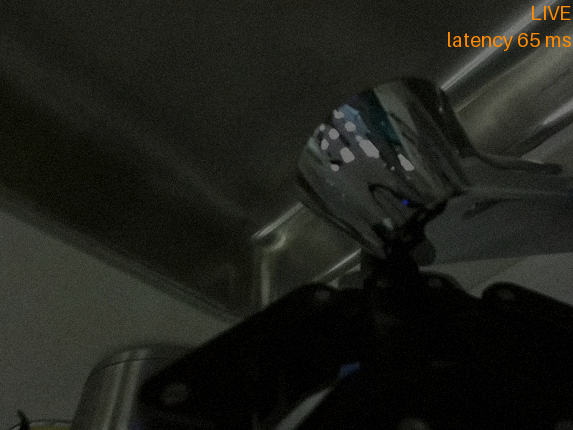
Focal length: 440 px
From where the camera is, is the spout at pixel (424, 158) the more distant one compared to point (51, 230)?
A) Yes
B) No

B

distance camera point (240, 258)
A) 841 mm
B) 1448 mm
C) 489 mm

C

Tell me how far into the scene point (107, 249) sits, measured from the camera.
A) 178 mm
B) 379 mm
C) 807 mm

B

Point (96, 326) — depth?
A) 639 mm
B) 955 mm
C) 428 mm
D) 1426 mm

C

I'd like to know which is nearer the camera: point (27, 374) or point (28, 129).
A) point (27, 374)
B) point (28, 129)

B

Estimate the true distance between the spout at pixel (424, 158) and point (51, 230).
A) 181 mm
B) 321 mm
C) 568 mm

B

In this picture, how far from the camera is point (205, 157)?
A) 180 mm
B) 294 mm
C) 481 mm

C

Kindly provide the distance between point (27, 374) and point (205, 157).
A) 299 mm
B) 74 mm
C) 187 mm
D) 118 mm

A

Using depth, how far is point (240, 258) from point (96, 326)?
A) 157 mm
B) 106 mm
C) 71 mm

A

